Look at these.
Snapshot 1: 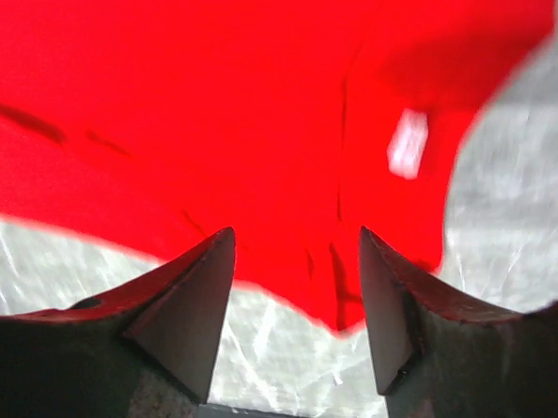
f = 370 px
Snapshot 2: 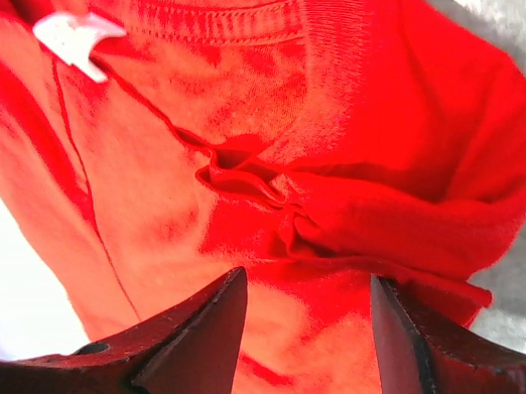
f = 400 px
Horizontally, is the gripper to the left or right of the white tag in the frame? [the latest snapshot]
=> right
